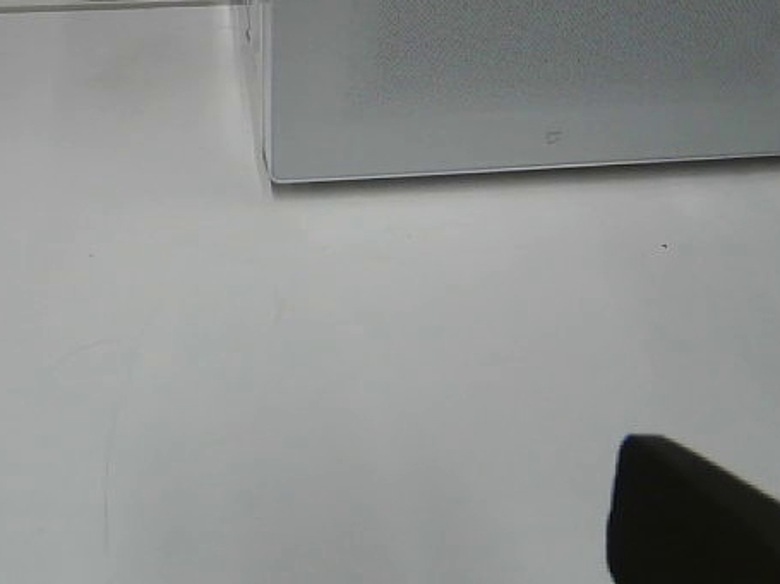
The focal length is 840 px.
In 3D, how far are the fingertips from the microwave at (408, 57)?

396 mm

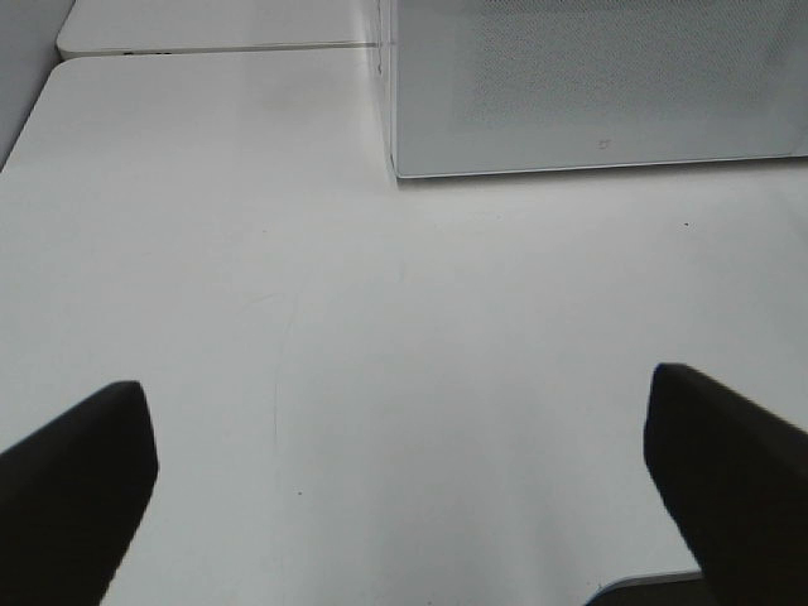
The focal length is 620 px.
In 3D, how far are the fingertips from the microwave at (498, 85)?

397 mm

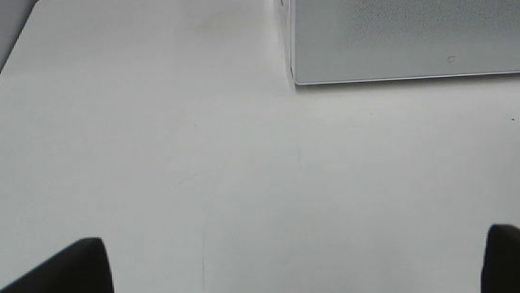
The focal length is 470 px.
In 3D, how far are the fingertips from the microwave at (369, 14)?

397 mm

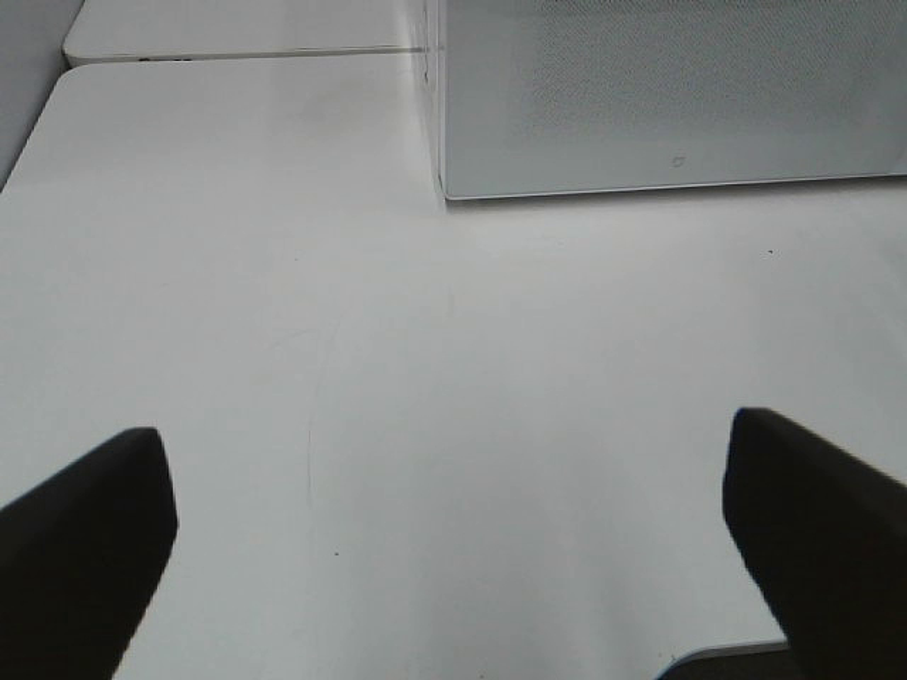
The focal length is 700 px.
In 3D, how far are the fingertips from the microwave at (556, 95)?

396 mm

